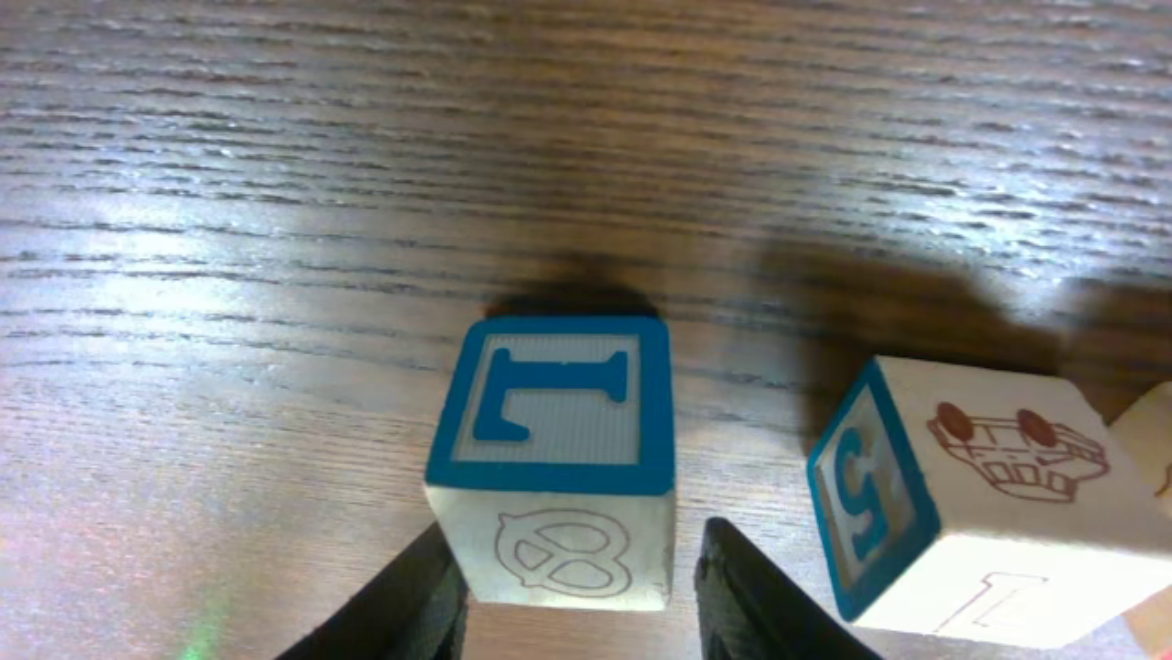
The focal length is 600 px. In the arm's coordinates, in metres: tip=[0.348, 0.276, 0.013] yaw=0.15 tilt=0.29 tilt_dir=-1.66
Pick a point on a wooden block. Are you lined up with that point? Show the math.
Wooden block: pixel (552, 466)
Where the gripper would land: (579, 546)
Gap right in the image ≈ -0.003 m
Gap up in the image ≈ 0.029 m
Image right, in the arm's axes = (cos(yaw), sin(yaw)) = (cos(0.15), sin(0.15)) = (0.989, 0.149)
Image up, in the arm's axes = (-sin(yaw), cos(yaw)) = (-0.149, 0.989)
Move = gap right × image right + gap up × image up = -0.003 × (0.989, 0.149) + 0.029 × (-0.149, 0.989) = (-0.007, 0.028) m
New position = tip + move = (0.348, 0.276) + (-0.007, 0.028) = (0.341, 0.304) m
Distance to move = √((-0.007)² + 0.028²) = 0.029 m
Lined up (within 0.02 m)? 0.029 ≥ 0.02, so no
